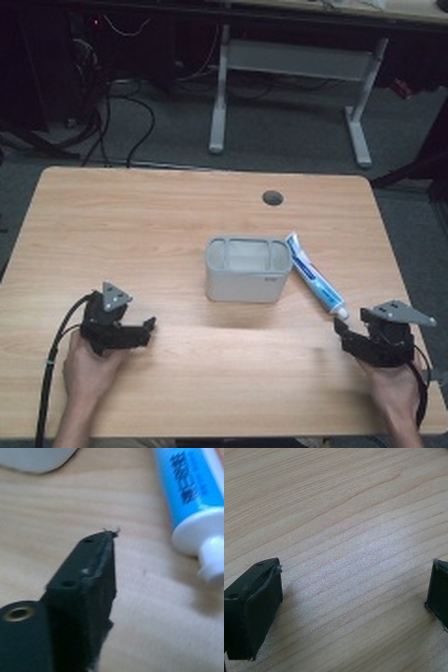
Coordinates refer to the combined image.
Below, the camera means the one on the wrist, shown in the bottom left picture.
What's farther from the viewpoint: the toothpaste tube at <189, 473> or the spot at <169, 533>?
The spot at <169, 533>.

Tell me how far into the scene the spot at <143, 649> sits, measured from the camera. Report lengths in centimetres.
14.5 cm.

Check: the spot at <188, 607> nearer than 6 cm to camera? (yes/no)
No.

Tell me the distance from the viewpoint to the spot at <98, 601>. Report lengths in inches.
3.3 in.

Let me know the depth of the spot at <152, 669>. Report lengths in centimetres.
14.0 cm.

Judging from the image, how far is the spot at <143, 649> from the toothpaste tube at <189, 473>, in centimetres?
8.5 cm.

